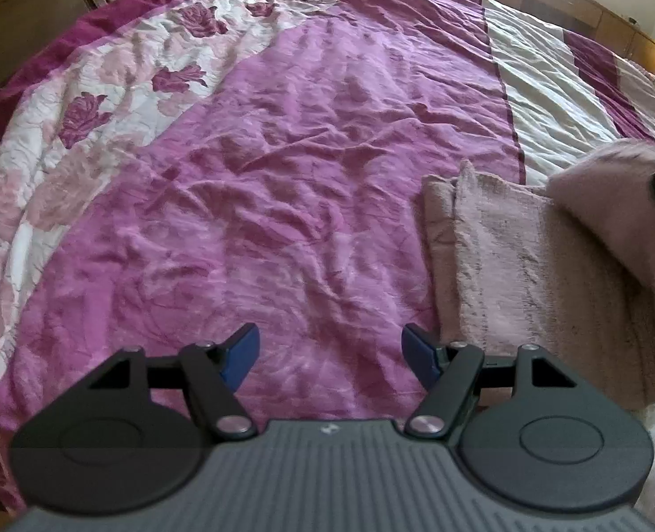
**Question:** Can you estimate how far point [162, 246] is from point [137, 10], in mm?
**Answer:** About 552 millimetres.

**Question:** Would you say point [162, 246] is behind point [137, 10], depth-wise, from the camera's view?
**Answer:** No.

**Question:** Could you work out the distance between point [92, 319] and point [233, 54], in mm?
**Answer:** About 475 millimetres.

